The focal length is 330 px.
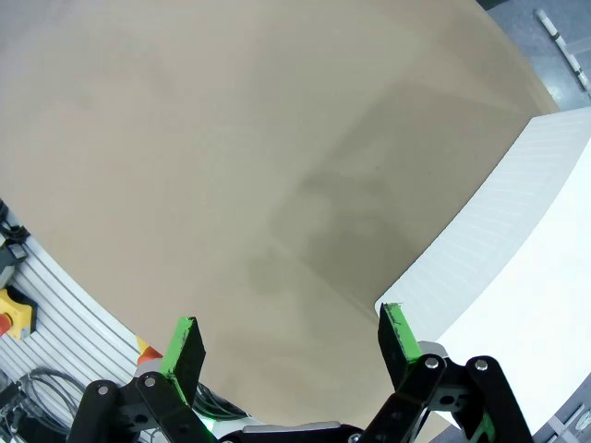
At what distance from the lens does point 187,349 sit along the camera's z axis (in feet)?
0.389

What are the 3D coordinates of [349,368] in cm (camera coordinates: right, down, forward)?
(6.7, 17.5, 38.8)

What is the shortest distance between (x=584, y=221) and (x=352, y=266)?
0.248 m

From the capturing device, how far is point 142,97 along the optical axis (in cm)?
31.4

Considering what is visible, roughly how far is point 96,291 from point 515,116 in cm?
56.0

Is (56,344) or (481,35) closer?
(481,35)

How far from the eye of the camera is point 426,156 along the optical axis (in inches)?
13.36

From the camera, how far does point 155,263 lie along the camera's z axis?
0.352 metres

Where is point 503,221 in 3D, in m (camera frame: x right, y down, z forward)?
(0.188, -0.006, 0.262)

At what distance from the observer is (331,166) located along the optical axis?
1.109ft

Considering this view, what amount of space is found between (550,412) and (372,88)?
429 millimetres

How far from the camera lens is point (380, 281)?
365mm

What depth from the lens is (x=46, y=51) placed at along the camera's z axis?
0.291 metres

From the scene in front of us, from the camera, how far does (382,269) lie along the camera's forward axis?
36.3 centimetres

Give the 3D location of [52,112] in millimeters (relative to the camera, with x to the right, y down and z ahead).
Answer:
(-295, -140, 309)

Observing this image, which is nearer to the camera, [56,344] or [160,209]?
[160,209]

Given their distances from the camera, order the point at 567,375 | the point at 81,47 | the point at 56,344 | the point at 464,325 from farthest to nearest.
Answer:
the point at 56,344 > the point at 81,47 > the point at 567,375 > the point at 464,325

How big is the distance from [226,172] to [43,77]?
10.93 inches

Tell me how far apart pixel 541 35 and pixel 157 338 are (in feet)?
6.112

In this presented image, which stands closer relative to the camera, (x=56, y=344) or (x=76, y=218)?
(x=76, y=218)

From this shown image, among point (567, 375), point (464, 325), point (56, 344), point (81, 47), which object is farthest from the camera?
point (56, 344)

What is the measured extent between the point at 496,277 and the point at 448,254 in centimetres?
9.1

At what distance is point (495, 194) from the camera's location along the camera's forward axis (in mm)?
308
